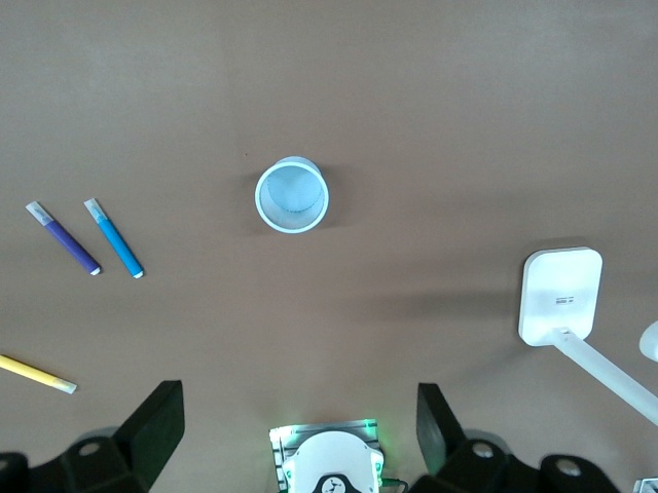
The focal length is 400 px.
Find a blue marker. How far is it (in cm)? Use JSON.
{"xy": [95, 210], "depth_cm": 57.7}
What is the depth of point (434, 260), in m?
0.628
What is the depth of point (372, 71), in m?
0.536
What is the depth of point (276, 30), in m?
0.516
